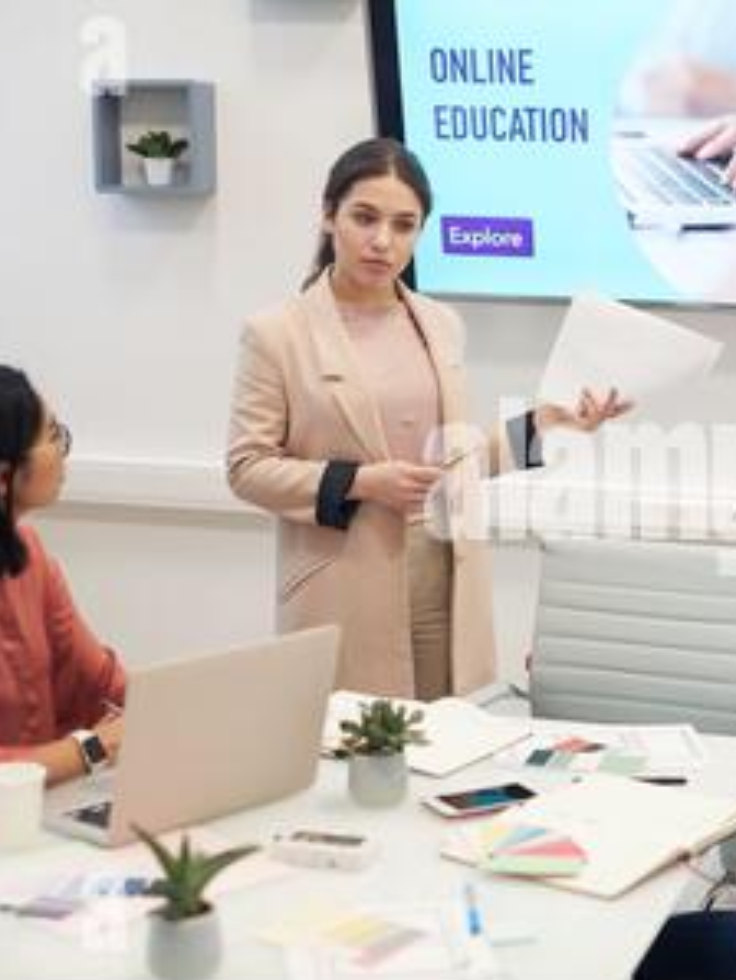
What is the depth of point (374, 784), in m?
2.438
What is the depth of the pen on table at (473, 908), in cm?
204.7
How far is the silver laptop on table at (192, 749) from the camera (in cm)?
229.7
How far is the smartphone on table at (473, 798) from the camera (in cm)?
244.7
